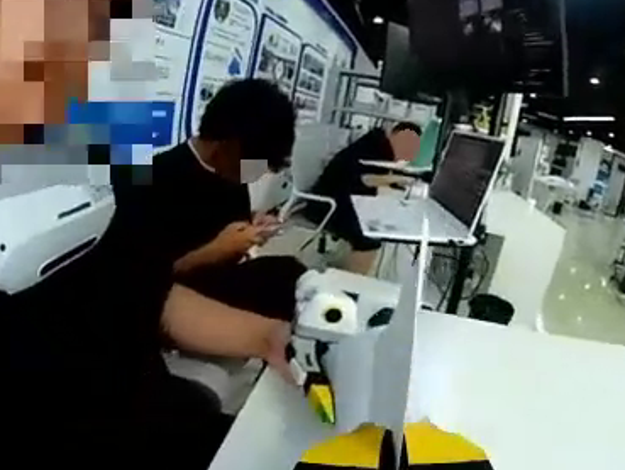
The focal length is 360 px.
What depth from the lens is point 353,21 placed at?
174.25 inches

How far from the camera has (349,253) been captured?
2.189 meters

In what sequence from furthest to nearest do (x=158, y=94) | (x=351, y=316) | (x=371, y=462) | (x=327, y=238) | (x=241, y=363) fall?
(x=327, y=238), (x=158, y=94), (x=241, y=363), (x=351, y=316), (x=371, y=462)

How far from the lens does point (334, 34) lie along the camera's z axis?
4.141m

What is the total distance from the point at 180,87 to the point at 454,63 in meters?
1.578

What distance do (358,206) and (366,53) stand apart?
5.329 metres

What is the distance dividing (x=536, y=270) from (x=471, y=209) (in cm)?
150.2

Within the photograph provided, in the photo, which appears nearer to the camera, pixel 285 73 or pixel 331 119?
pixel 285 73

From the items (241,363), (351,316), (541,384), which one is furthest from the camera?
(241,363)

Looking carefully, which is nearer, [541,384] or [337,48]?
[541,384]

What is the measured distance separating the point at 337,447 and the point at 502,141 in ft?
2.574

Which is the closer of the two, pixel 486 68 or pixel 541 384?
pixel 541 384

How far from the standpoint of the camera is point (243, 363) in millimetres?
669

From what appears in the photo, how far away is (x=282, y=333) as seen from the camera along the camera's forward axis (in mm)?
485

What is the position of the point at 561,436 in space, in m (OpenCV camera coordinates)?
(0.355, 0.301, 0.369)

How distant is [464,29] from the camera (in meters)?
0.740

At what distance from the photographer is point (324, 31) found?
3.796 meters

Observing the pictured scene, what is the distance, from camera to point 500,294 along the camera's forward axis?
6.572 feet

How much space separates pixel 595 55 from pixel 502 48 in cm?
394.5

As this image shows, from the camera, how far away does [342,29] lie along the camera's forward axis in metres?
4.417

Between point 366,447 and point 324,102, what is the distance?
4810mm

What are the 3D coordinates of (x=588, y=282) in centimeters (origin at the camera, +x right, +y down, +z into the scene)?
(306.0, 49.3, 309.4)

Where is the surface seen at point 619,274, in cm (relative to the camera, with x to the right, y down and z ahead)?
(385.8, 43.3, 328.5)
